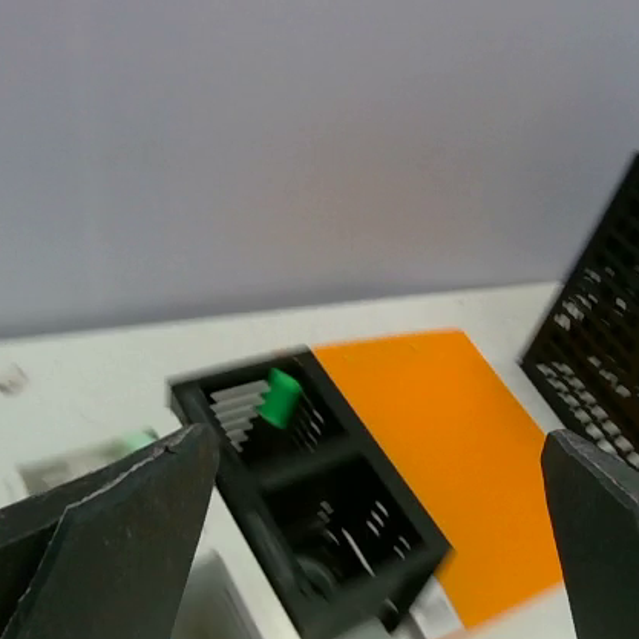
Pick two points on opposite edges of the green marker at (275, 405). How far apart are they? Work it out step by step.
Physical size: about 3.6 cm
Opposite edges: (268, 422), (288, 375)
Size in the image = sqrt((288 - 268)^2 + (422 - 375)^2) = 51 px
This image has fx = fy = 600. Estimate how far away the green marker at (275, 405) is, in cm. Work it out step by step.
Depth = focal length * physical size / size in the image = 600 * 3.6 / 51 = 42.4 cm
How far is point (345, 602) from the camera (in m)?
0.326
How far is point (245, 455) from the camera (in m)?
0.430
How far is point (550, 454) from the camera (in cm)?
14.3
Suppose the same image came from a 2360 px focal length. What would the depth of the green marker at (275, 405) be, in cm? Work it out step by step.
Depth = focal length * physical size / size in the image = 2360 * 3.6 / 51 = 166.6 cm
